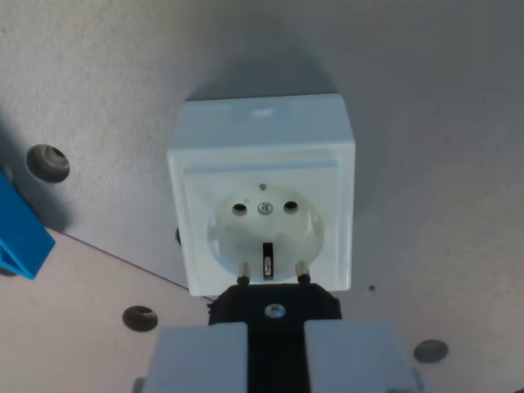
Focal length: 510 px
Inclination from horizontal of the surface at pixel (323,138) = 86 deg
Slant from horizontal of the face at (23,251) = 90 deg
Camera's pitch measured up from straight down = 30 deg
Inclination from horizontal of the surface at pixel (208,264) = 9 deg
